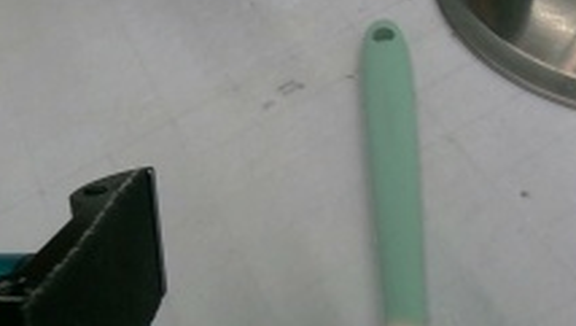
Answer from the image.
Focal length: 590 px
Using depth, how far is the spot at pixel (528,224) from the spot at pixel (394,206) in mm? No need to be exact. 36 millimeters
In three-dimensional space, how far apart are the mint-handled silicone spatula seen at (394,246) and the spot at pixel (372,192) in mm? No need to be exact. 20 millimeters
In this picture, how far from the camera is the mint-handled silicone spatula seen at (394,246) in mm? No need to be exact. 153 millimeters
Could you estimate how far the spot at pixel (394,206) is from the camera in mm? No need to be exact. 160 millimeters
How far does the spot at pixel (545,149) lie from the point of view of this shot in mm? No need to be exact. 165 millimeters
How far off is the spot at pixel (372,192) from whoever took this picture in mm? No need to be exact. 167 millimeters
Is the spot at pixel (528,224) further away from the camera than the spot at pixel (49,14)? No
